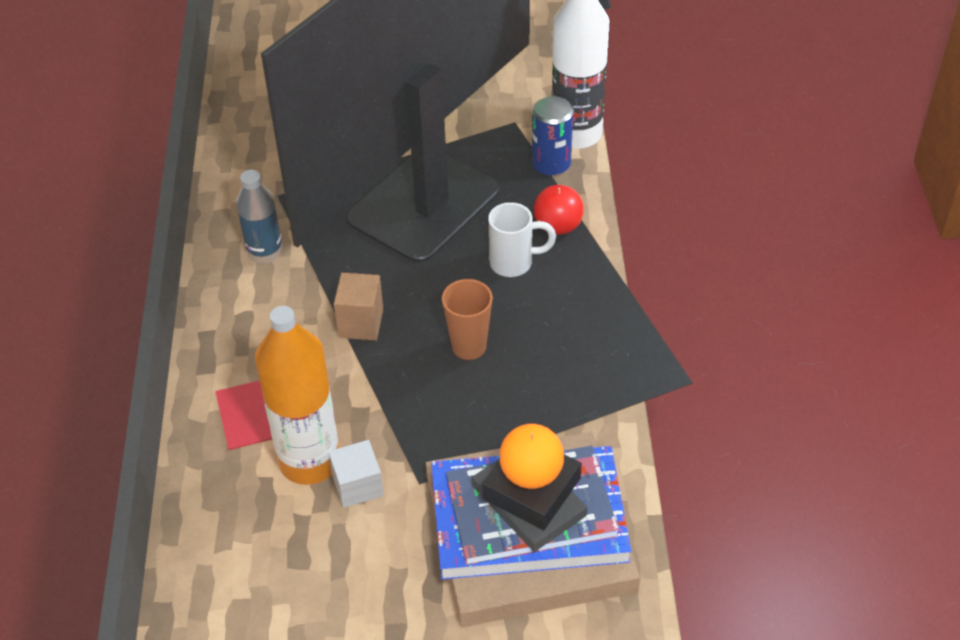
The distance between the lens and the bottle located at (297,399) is 1.85 metres.
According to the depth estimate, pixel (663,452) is 2.76 metres from the camera.
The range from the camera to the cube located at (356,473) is 1.94 metres.
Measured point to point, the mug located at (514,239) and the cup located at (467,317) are 0.19 metres apart.
